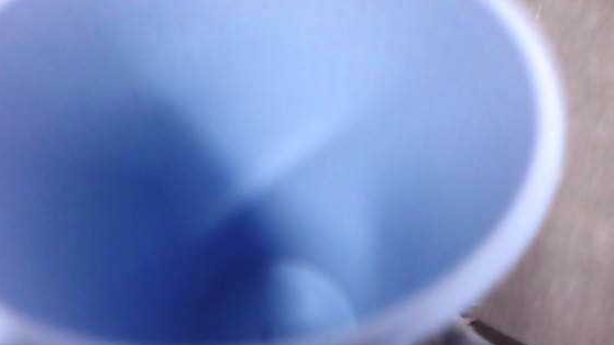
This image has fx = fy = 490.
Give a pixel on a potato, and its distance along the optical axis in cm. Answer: The camera can't see the potato from here.
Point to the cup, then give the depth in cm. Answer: (241, 176), 13 cm
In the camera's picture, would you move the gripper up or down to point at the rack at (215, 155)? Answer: I'd need a view that shows the rack, and this one doesn't.
